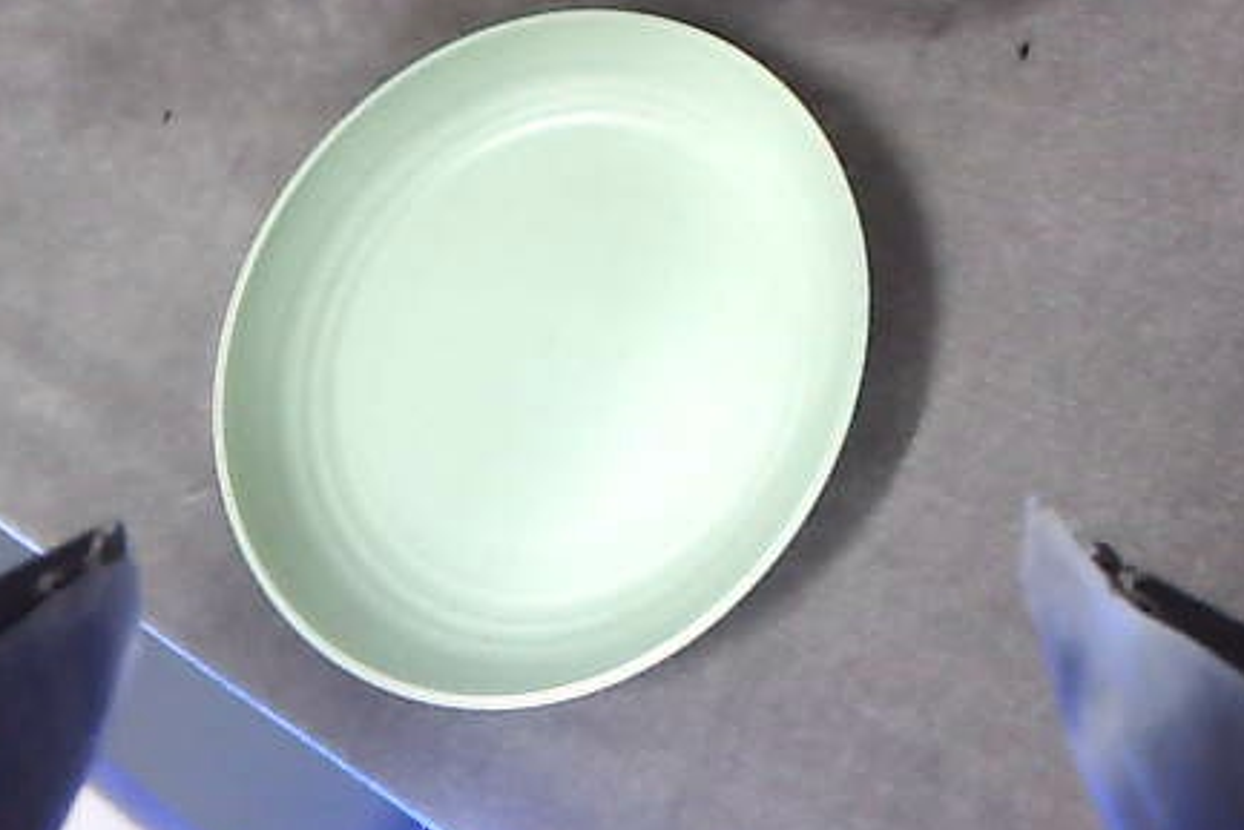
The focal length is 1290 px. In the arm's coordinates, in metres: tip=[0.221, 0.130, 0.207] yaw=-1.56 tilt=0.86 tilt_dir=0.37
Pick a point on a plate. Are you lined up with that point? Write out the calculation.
Plate: at (541, 343)
Going straight down, the gripper lands at: (910, 745)
Gap right in the picture ≈ -0.093 m
Gap up in the picture ≈ 0.110 m
Picture right, in the arm's axes = (cos(yaw), sin(yaw)) = (cos(-1.56), sin(-1.56)) = (0.011, -1.000)
Picture up, in the arm's axes = (-sin(yaw), cos(yaw)) = (1.000, 0.011)
Move = gap right · picture right + gap up · picture up = -0.093 · (0.011, -1.000) + 0.110 · (1.000, 0.011) = (0.109, 0.094) m
Goal = tip + move = (0.221, 0.130) + (0.109, 0.094) = (0.330, 0.224) m
Length of the move = √(0.109² + 0.094²) = 0.144 m
Lined up (within 0.02 m)? 0.144 ≥ 0.02, so no
